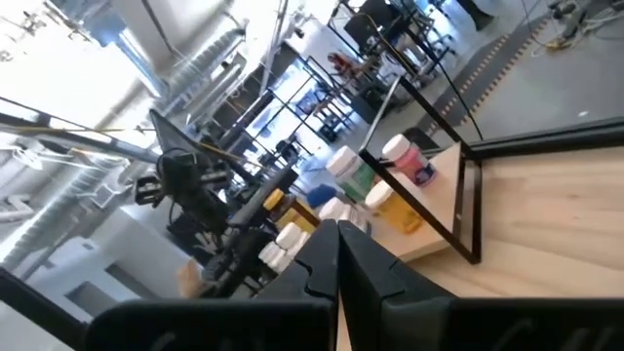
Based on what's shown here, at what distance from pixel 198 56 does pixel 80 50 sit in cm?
161.8

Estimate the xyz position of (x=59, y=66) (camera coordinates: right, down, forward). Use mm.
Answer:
(-2230, -990, 2807)

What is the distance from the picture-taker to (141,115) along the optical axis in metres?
4.201

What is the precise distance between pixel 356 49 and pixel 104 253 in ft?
15.033

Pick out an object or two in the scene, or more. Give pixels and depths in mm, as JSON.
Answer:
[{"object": "shelf", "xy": [428, 243], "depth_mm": 358}]

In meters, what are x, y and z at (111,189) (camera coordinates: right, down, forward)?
(-2.848, 0.173, 4.534)

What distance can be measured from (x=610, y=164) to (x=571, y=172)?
0.107ft

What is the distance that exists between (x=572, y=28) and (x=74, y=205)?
5.611 metres

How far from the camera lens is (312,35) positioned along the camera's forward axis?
4.660m

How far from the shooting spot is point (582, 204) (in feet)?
0.962

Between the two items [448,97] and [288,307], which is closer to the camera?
[288,307]

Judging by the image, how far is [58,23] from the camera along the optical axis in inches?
99.54

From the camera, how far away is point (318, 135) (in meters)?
4.558

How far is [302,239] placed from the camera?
513 millimetres

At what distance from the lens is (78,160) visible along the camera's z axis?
12.791ft

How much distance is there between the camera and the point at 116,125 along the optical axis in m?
4.065

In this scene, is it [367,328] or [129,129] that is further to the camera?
[129,129]

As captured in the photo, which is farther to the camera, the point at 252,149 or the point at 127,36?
the point at 252,149
